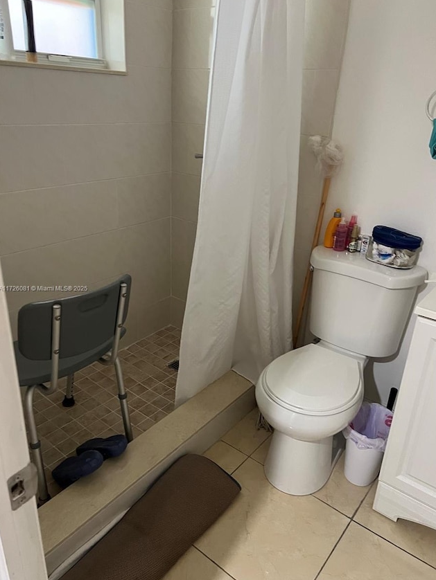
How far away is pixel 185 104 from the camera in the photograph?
7.15 ft

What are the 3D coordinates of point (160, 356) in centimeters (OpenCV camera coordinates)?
(-30, 35, 238)

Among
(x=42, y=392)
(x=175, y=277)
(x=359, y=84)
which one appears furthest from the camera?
(x=175, y=277)

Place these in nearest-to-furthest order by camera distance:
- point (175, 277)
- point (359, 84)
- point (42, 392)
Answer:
point (42, 392) → point (359, 84) → point (175, 277)

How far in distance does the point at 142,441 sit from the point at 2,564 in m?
1.05

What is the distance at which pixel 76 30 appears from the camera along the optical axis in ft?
6.34

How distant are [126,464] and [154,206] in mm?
1287

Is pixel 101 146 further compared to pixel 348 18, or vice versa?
pixel 101 146

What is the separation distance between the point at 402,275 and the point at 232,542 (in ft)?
3.52

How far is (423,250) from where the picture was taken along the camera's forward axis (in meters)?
1.71

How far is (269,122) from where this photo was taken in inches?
63.9

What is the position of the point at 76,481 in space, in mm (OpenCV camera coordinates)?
(-447, 606, 1450)

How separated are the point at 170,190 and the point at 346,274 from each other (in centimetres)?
109

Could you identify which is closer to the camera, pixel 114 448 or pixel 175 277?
pixel 114 448

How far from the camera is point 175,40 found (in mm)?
2111

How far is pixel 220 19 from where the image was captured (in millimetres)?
1376

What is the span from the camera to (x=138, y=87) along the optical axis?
80.5 inches

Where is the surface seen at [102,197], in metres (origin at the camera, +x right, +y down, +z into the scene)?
(-0.52, -0.42, 2.06)

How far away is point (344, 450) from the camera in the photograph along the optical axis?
1869mm

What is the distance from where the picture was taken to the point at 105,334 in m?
1.47

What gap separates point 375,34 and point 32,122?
1286 mm

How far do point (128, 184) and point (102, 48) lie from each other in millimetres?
590

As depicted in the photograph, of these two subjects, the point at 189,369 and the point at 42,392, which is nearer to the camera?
the point at 42,392
